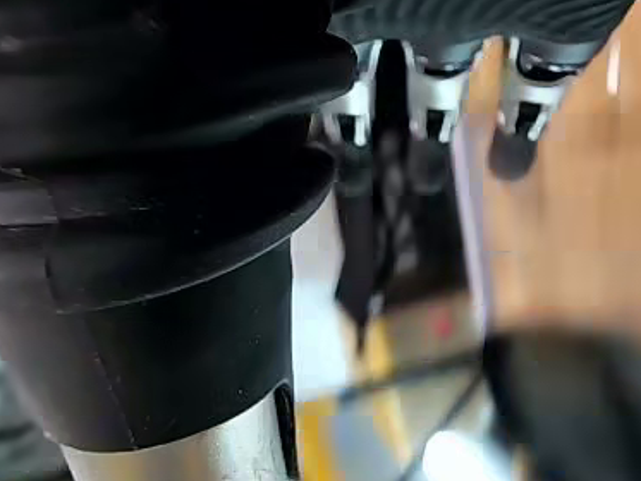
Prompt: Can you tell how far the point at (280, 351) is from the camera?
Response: About 8 centimeters from the camera.

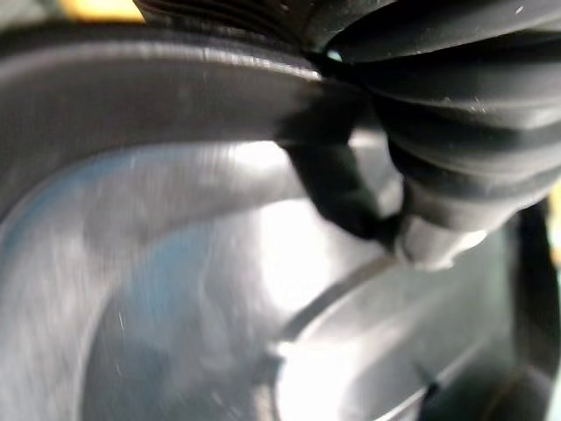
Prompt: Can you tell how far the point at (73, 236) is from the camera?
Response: About 6 centimeters from the camera.

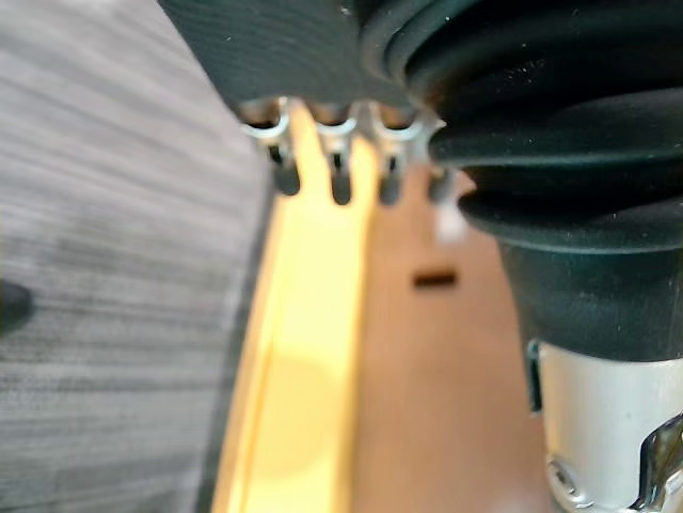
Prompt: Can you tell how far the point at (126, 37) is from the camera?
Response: About 51 centimeters from the camera.

